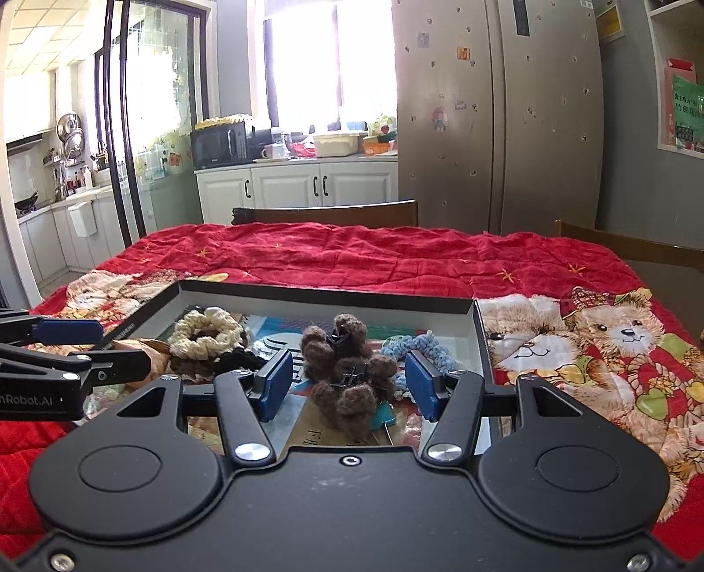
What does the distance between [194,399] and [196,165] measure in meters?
2.28

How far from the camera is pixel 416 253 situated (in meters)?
0.47

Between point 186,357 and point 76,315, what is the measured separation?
28.0 centimetres

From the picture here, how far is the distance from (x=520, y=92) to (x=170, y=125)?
6.851 feet

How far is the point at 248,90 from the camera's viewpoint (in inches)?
78.97

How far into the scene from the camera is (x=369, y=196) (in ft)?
5.68

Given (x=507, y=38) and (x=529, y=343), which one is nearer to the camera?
(x=529, y=343)

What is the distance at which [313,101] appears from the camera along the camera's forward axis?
6.681ft

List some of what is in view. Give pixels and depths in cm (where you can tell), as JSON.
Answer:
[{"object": "light blue scrunchie", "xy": [423, 348]}, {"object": "brown fuzzy hair clip", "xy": [348, 370], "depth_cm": 21.0}]

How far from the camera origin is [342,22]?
1.72 metres

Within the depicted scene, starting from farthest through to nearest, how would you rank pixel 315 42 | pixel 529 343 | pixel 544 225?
pixel 315 42 > pixel 544 225 > pixel 529 343

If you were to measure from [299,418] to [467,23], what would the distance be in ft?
4.65

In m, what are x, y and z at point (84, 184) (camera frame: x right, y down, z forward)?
(-2.947, -1.032, 2.632)

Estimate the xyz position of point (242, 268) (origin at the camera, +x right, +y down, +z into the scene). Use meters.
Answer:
(-0.157, -0.013, 0.463)

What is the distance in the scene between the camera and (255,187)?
6.180 ft

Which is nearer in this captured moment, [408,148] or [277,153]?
[408,148]

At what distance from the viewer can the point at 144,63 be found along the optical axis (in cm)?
145.5

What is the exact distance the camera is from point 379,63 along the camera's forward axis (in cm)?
179.7
